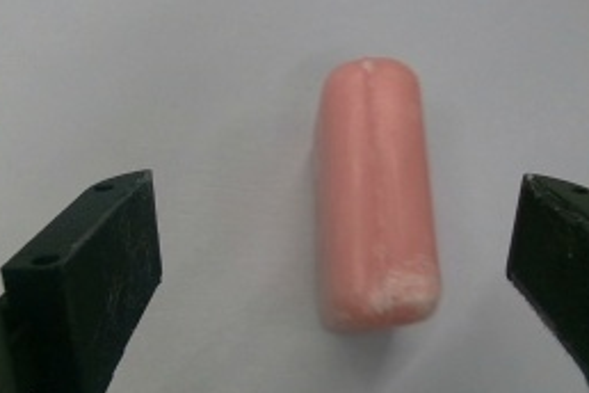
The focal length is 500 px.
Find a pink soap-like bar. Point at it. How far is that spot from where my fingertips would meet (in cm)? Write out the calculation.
Where the fingertips would meet: at (346, 247), depth: about 11.4 cm
Pink soap-like bar: at (380, 250), depth: about 12.8 cm
Forward = object depth - fingertip depth = 12.8 - 11.4 = 1.4 cm
Right of the fingertips: about 1.0 cm
Down from the fingertips: about 0.2 cm
Total distance = sqrt(forward^2 + right^2 + down^2) = sqrt(1.4^2 + 1.0^2 + 0.2^2) = 1.7 cm
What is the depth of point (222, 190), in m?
0.19
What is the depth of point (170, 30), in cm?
20.5
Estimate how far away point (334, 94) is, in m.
0.15
